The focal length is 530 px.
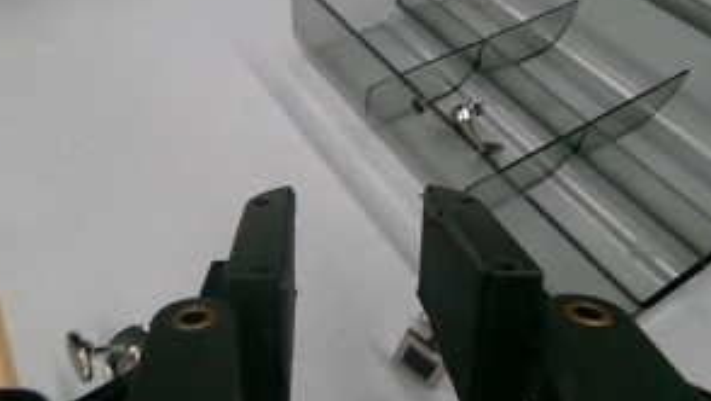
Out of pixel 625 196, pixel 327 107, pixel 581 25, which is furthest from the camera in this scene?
pixel 581 25

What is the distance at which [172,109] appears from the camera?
0.758 feet

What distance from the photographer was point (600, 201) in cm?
21.1

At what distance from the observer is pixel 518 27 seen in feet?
0.775

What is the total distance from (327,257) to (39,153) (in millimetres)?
131

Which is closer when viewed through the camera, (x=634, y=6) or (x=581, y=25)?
(x=634, y=6)

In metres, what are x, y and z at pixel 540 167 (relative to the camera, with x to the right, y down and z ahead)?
(0.070, -0.013, 0.208)

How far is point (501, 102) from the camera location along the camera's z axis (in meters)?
0.238

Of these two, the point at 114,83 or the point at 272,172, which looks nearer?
the point at 272,172

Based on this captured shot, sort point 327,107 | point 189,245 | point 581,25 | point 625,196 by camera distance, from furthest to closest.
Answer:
1. point 581,25
2. point 327,107
3. point 625,196
4. point 189,245

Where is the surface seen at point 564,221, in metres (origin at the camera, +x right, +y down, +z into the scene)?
(0.079, 0.008, 0.205)

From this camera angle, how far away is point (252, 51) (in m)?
0.257

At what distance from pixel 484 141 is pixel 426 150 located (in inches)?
1.61

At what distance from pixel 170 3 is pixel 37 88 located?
0.085m

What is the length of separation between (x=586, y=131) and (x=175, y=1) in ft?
0.708

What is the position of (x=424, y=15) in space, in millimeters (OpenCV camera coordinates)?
(32, -89, 253)

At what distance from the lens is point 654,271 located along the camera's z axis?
0.637 feet

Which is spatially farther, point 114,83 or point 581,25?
point 581,25

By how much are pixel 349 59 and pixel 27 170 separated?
0.459 ft

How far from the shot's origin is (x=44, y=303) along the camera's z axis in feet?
0.572

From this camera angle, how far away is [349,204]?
8.12 inches

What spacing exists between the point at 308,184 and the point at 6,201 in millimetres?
120

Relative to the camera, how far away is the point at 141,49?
0.254 meters
